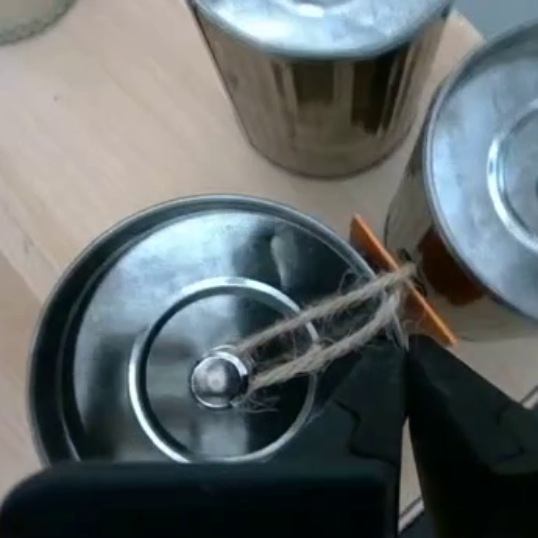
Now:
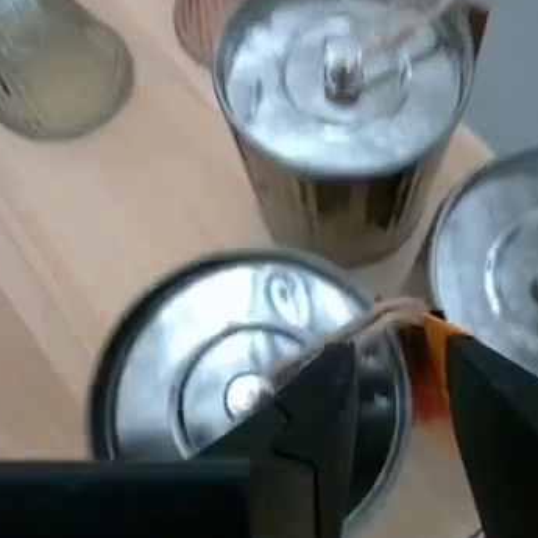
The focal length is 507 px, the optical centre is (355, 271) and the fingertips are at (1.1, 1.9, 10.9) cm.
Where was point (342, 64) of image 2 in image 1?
out of view
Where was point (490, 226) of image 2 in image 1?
[493, 117]
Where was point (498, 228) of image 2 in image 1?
[501, 118]
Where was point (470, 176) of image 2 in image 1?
[468, 60]
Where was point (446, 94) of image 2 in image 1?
out of view
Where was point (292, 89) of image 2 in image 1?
out of view
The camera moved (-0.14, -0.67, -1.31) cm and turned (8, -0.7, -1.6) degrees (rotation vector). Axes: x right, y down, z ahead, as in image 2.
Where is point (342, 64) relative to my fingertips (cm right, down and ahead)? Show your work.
Same point in image 1: out of view, so can't triangulate
Estimated depth: about 14.8 cm
Right of the camera = (x - centre x) * depth / focal length = (342 - 355) * 14.8 / 507 = -0.4 cm
Down from the camera = (y - centre y) * depth / focal length = (64 - 271) * 14.8 / 507 = -6.0 cm
Offset = (right, down, depth) - fingertips = (-0.4, -6.0, 14.8) - (1.1, 1.9, 10.9) = (-1.5, -7.9, 3.9) cm
Would closing now pinch that exact spot? no
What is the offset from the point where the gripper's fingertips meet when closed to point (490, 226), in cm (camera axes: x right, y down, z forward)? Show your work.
Same point in image 1: (493, 117)
Lens distortion: small
Without the rotation = (493, 117) rotated by (-8, 0.7, 1.6) degrees = (498, 195)
Shift in y = 195 - 226 = -31 px
Pixels from centre = 195 - 271 = -76 px
Depth = (focal length * move down - pixels from centre * move ahead) / shift = (507 * (-0.67) - (-76) * (-1.31)) / (-31) = (-339.69 - 99.56) / (-31) = -439.25 / (-31) = 14.2 cm
Right of the camera = (x - centre x) * depth / focal length = (490 - 355) * 14.2 / 507 = 3.8 cm
Down from the camera = (y - centre y) * depth / focal length = (226 - 271) * 14.2 / 507 = -1.3 cm
Offset = (right, down, depth) - fingertips = (3.8, -1.3, 14.2) - (1.1, 1.9, 10.9) = (2.7, -3.2, 3.3) cm
Would closing now pinch that exact spot? no
